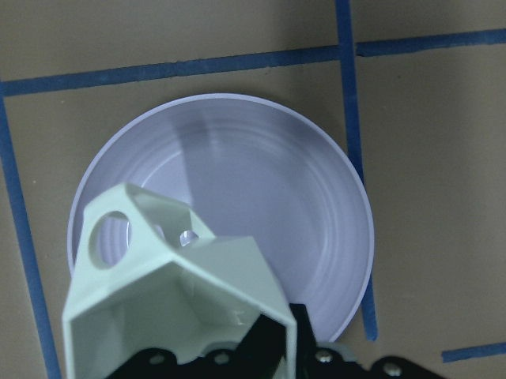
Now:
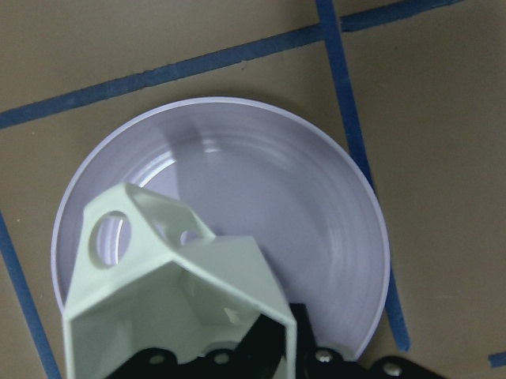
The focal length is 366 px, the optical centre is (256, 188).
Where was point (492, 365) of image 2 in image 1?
[444, 361]
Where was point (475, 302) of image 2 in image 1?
[436, 303]
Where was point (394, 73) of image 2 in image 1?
[395, 97]
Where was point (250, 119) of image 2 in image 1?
[269, 119]
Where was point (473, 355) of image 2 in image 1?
[429, 350]
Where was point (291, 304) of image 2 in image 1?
on the gripper
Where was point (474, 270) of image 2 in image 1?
[439, 276]
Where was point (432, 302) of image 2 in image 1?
[401, 300]
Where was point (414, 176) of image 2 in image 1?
[400, 188]
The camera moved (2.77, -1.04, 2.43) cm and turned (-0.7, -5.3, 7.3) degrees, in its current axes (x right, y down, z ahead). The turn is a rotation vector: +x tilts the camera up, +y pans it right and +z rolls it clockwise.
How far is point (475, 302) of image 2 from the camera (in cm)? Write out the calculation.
In image 1: (436, 303)
Lens distortion: small
Without the rotation = (436, 303) rotated by (0.7, 5.3, -7.3) degrees = (493, 277)
Disparity in y = 277 - 302 = -25 px
Pixels from centre = 277 - 188 = 89 px
Depth = (focal length · move down - pixels from centre · move ahead) / disparity = (366 · (-1.04) - 89 · 2.43) / (-25) = (-380.64 - 216.27) / (-25) = -596.91 / (-25) = 23.9 cm
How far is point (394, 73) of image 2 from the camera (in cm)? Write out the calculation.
In image 1: (395, 97)
Lens distortion: small
Without the rotation = (395, 97) rotated by (0.7, 5.3, -7.3) degrees = (422, 69)
Disparity in x = 422 - 394 = 28 px
Pixels from centre = 422 - 256 = 166 px
Depth = (focal length · move right - pixels from centre · move ahead) / disparity = (366 · 2.77 - 166 · 2.43) / 28 = (1013.82 - 403.38) / 28 = 610.44 / 28 = 21.8 cm
